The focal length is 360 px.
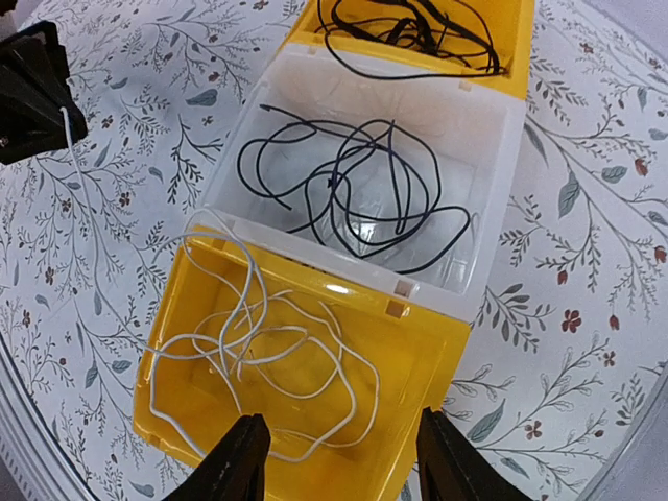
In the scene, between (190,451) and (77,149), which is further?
(77,149)

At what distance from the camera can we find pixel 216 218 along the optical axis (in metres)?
0.17

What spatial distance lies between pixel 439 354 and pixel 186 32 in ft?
1.26

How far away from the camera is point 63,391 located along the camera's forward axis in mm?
251

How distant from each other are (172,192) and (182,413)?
17.4 cm

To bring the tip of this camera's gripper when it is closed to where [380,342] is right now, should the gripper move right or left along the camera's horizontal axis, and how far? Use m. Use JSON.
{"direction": "right", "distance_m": 0.027}

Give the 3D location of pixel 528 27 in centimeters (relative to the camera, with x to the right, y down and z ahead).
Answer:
(12.1, -13.8, 17.1)

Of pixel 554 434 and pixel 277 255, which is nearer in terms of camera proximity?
pixel 277 255

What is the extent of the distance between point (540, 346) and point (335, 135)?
0.675 feet

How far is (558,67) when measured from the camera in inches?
9.59

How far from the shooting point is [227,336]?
0.24m

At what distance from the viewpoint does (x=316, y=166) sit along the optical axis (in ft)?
0.82

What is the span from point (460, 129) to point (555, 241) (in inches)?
4.15

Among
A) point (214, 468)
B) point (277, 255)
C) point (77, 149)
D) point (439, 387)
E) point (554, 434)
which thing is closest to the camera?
point (214, 468)

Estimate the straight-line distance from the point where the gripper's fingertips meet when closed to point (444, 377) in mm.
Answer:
65

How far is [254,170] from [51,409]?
1.023ft

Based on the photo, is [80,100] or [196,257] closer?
[196,257]

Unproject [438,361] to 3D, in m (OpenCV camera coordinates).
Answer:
(0.044, 0.048, 0.142)

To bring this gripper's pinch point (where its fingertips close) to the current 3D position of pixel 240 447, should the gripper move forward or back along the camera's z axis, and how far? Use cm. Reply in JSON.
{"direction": "back", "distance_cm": 1.8}

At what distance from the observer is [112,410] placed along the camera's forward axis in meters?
0.24

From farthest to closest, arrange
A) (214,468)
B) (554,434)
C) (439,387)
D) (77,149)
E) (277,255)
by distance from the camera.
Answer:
1. (77,149)
2. (554,434)
3. (277,255)
4. (439,387)
5. (214,468)

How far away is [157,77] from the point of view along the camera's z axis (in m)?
0.30

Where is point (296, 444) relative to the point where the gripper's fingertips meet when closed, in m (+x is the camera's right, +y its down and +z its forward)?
(-0.026, 0.073, 0.110)

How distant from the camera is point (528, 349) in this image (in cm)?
20.7

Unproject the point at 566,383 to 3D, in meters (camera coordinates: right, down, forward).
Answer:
(0.159, 0.093, 0.197)

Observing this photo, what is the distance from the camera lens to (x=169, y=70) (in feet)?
0.99

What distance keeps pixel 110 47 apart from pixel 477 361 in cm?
51.3
